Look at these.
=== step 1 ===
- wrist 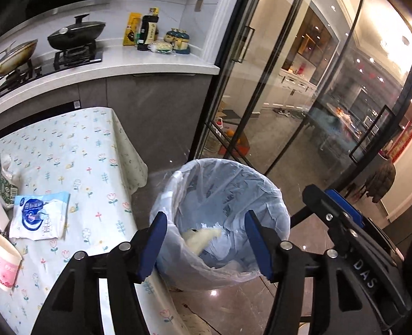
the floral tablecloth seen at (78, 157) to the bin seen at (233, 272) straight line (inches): 14
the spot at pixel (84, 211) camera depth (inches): 8
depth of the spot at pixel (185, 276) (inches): 9
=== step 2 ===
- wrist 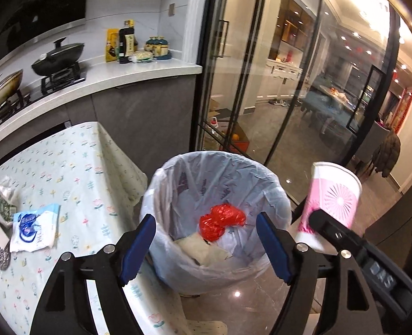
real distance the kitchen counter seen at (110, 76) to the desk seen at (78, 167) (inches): 19
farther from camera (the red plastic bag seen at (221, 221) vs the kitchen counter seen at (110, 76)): kitchen counter
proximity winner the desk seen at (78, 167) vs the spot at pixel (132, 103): desk seen at (78, 167)
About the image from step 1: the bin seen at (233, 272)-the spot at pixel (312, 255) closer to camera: spot at pixel (312, 255)
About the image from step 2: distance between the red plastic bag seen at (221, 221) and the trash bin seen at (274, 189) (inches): 7
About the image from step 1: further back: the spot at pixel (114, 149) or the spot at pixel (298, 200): spot at pixel (298, 200)
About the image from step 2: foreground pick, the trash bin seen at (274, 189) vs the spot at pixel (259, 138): trash bin seen at (274, 189)
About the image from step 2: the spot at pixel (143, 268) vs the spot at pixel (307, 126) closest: spot at pixel (143, 268)
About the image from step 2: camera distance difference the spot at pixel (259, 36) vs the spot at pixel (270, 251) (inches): 15
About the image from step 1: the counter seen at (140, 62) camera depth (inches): 21
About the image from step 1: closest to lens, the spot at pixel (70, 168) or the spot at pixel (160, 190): spot at pixel (70, 168)
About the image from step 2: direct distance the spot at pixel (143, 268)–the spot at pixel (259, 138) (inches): 25
